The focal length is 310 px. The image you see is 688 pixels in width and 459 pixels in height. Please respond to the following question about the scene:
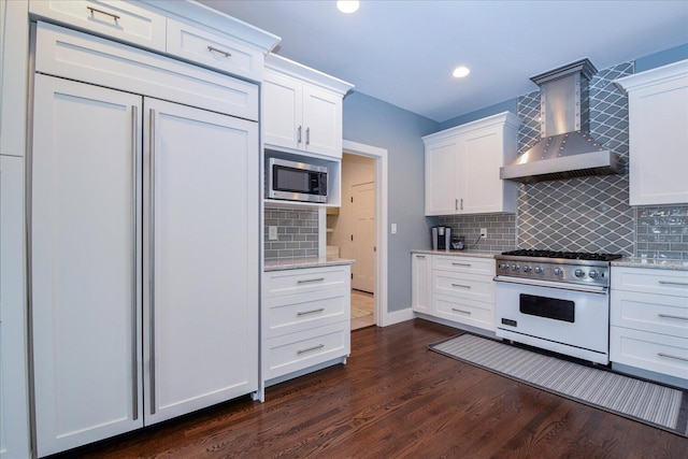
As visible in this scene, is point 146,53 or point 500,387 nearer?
point 146,53

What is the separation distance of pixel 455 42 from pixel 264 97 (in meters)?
1.67

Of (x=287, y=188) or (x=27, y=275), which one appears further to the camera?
(x=287, y=188)

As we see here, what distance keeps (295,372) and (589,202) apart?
3240 mm

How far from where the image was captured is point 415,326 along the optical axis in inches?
149

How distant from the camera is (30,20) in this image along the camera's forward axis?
1455 millimetres

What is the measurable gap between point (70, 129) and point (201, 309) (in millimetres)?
1117

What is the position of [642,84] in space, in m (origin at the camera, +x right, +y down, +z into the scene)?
(2.42, -1.18, 2.54)

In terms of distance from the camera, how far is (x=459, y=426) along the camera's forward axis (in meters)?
1.86

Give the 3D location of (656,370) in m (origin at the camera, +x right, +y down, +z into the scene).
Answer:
(2.30, 1.04, 2.31)

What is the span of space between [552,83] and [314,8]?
248 cm

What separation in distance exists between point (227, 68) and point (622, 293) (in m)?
3.32

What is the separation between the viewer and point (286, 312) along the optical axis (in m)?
2.29

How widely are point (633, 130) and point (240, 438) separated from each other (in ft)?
12.1

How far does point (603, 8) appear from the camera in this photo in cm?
221

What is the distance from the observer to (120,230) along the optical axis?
161 cm

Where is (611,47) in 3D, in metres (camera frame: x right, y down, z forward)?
(2.32, -1.58, 2.72)

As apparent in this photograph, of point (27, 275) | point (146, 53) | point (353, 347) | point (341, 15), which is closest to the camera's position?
point (27, 275)

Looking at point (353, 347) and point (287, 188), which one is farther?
point (353, 347)

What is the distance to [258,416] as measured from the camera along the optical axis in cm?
194

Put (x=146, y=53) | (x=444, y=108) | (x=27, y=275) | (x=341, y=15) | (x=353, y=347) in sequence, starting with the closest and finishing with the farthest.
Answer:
1. (x=27, y=275)
2. (x=146, y=53)
3. (x=341, y=15)
4. (x=353, y=347)
5. (x=444, y=108)

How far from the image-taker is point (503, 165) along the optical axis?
3.51m

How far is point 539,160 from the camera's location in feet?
9.93
